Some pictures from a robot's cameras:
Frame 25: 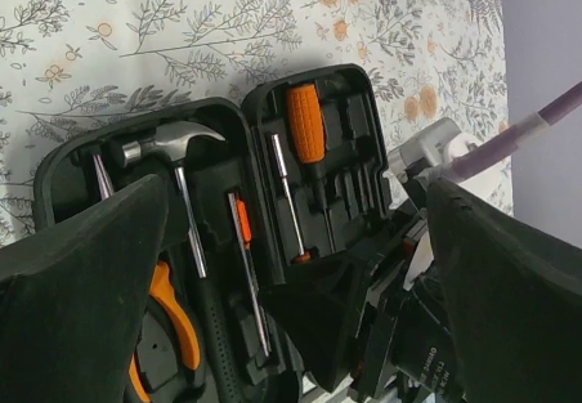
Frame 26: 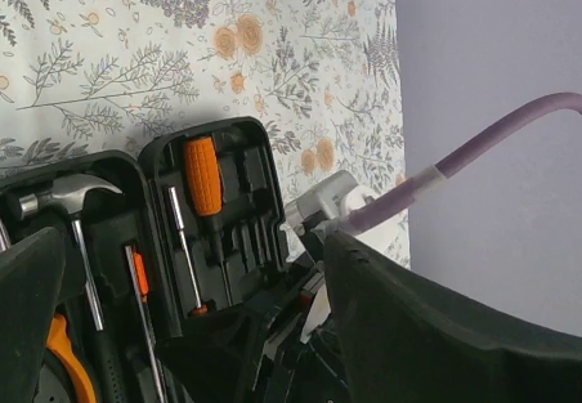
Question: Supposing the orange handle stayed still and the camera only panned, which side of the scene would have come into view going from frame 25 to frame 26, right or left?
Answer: right

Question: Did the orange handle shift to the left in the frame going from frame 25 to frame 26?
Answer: yes

